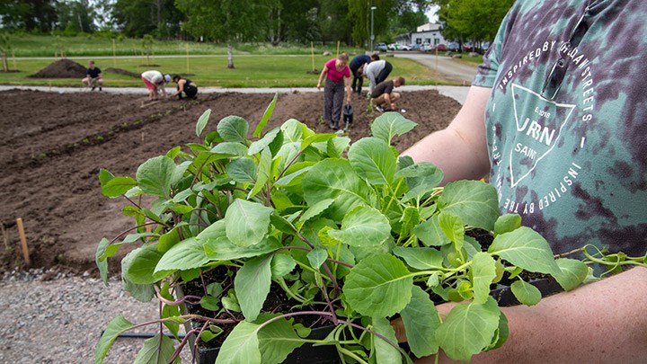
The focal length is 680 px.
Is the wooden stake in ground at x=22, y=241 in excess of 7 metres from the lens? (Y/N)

N

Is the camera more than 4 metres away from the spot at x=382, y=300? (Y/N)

N

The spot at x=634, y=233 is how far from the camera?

Seen from the camera, the spot at x=634, y=233 lies at a depth of 2.7 metres.

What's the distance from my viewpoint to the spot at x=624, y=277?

The camera depth at the spot at x=624, y=277 is 2.5 metres.

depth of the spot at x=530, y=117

The distance from the camera to the spot at x=530, y=117 is 2.9 metres.

